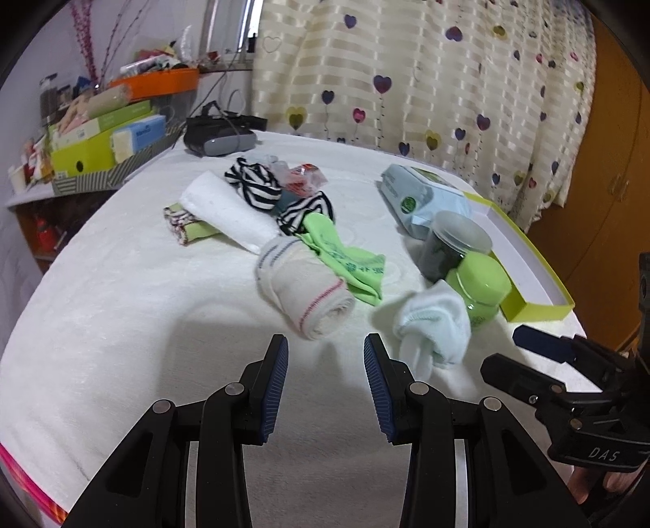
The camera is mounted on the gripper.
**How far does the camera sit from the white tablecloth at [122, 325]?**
5.8 inches

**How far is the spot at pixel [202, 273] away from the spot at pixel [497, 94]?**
42.1 inches

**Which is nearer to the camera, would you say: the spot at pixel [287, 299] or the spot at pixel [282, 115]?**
The spot at pixel [287, 299]

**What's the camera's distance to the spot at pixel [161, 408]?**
2.5 inches

